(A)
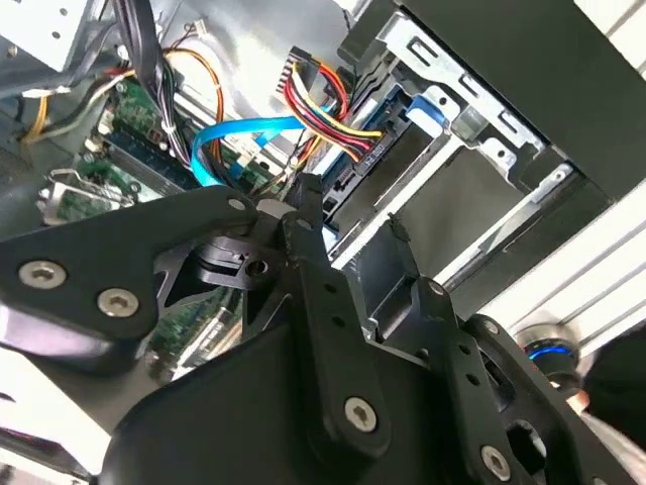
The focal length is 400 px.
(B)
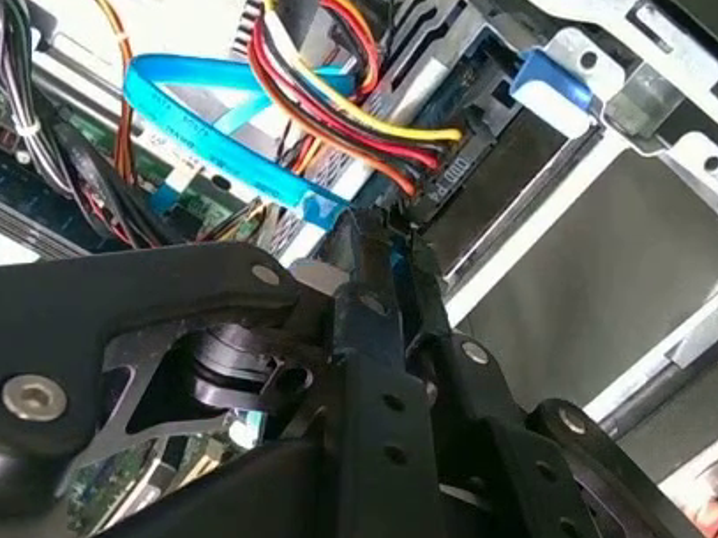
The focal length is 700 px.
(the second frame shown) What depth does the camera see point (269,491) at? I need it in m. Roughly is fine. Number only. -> 0.08
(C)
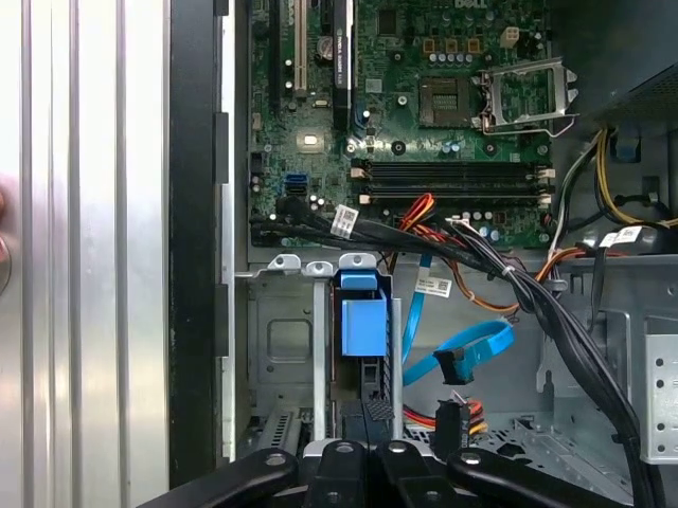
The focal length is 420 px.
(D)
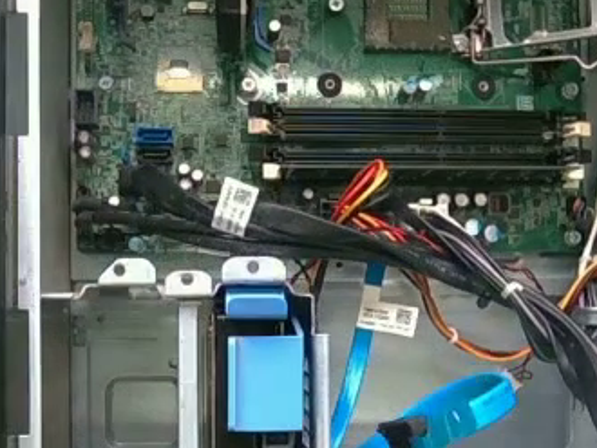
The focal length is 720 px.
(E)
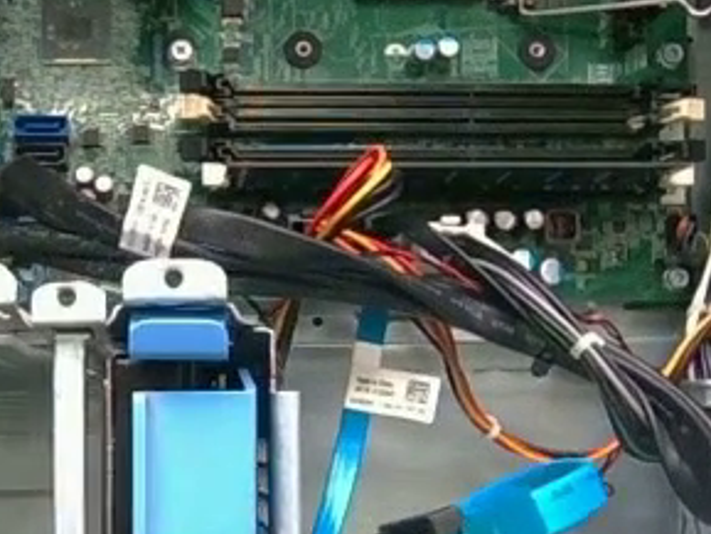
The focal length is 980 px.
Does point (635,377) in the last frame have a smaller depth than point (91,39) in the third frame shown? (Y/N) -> Y
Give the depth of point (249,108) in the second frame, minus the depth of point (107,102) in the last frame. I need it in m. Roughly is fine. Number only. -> -0.06
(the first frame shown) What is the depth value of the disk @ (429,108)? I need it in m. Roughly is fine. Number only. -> 0.17
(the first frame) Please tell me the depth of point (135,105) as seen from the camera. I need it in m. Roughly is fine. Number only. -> 0.32
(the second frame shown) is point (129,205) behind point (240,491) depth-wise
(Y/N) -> Y
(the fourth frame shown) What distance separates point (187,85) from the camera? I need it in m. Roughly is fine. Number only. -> 0.34
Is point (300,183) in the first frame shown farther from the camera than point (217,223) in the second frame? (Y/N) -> N
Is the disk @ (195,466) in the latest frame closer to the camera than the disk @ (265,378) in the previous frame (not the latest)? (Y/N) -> Y
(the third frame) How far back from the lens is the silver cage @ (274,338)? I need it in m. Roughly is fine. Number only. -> 0.35
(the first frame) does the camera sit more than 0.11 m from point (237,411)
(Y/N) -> N
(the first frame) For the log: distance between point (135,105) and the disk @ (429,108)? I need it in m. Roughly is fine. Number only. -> 0.25
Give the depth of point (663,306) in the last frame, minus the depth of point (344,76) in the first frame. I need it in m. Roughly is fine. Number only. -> 0.06
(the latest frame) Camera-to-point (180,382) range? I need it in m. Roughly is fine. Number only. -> 0.16
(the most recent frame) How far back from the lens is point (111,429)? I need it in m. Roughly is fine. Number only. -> 0.16
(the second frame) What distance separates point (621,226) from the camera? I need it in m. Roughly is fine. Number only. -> 0.24
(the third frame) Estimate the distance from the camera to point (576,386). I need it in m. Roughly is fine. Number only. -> 0.30
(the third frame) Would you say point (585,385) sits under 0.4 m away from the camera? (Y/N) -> Y
